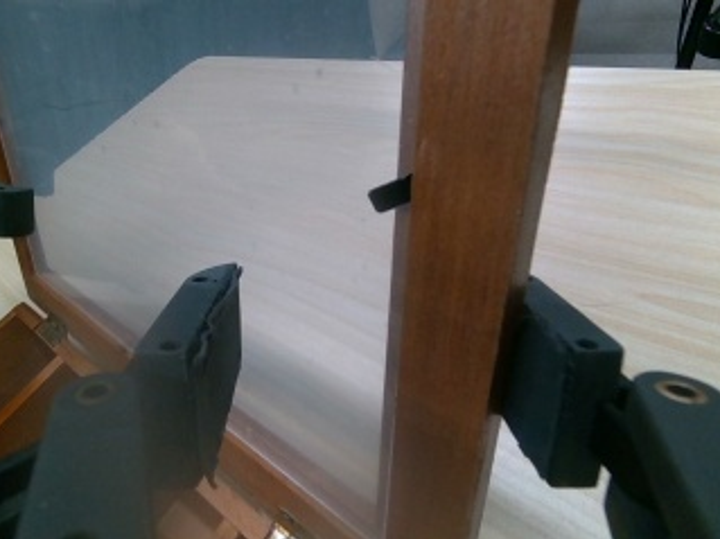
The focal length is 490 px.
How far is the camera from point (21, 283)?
36.0 cm

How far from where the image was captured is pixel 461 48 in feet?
0.212

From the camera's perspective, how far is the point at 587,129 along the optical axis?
0.304 metres

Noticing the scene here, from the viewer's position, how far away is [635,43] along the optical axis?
1420mm

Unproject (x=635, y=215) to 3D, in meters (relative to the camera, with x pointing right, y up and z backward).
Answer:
(0.134, 0.027, -0.253)

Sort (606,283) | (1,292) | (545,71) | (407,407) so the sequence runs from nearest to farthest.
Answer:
(545,71) → (407,407) → (606,283) → (1,292)

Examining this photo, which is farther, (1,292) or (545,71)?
(1,292)

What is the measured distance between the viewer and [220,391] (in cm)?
8.0

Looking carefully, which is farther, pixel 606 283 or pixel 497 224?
pixel 606 283

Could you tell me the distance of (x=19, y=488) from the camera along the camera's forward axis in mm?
61

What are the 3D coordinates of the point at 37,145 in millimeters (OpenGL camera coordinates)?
(-142, 55, -202)

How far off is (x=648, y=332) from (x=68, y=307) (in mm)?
259

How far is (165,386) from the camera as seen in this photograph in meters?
0.067

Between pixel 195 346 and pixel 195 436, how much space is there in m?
0.013

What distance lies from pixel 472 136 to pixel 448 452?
2.11 inches

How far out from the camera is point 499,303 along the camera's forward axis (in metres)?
0.074

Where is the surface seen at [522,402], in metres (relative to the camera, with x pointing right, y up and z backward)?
(0.027, -0.022, -0.084)

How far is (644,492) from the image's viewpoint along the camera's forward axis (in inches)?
2.67

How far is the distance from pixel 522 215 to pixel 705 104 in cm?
29.2

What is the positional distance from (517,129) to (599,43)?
66.04 inches

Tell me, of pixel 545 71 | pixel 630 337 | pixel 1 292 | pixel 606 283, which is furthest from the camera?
pixel 1 292

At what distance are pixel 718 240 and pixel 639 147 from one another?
0.074 metres

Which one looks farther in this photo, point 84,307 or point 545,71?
point 84,307
